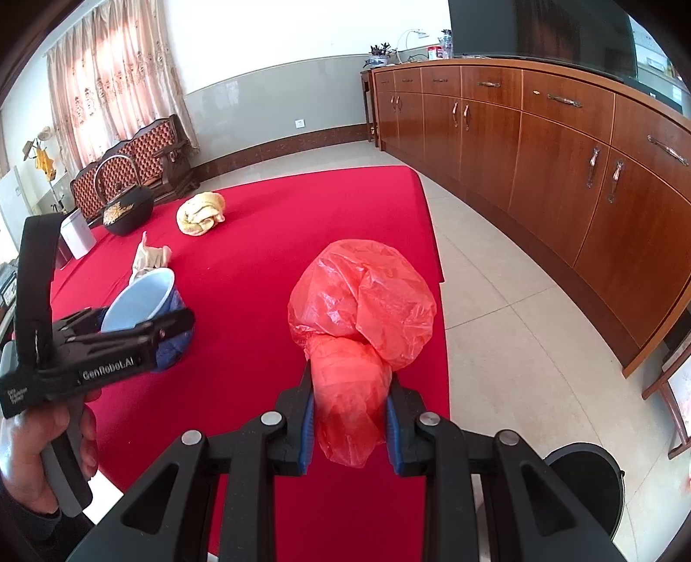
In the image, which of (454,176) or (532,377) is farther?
(454,176)

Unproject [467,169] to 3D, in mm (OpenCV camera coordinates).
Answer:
(591, -557, 1132)

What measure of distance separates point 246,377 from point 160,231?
40.7 centimetres

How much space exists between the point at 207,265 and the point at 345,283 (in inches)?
9.33

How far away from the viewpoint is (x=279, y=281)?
0.239 metres

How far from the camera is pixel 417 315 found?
0.103m

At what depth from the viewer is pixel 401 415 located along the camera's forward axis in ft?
0.250

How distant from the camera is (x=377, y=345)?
0.099 metres

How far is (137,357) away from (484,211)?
131.7 centimetres

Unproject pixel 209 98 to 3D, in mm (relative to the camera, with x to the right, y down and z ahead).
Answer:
(-1298, -1773, 1862)

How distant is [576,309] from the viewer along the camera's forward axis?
0.669 m

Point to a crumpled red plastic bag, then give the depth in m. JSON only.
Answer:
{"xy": [362, 299], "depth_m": 0.104}

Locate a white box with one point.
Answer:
[78, 236]

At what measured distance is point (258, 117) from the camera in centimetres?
214.0

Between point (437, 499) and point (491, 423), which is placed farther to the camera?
point (491, 423)

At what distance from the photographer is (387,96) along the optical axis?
5.391 feet

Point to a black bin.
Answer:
(584, 486)

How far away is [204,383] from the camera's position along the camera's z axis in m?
0.165

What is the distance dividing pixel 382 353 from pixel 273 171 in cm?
233.9

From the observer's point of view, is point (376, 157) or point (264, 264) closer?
point (264, 264)
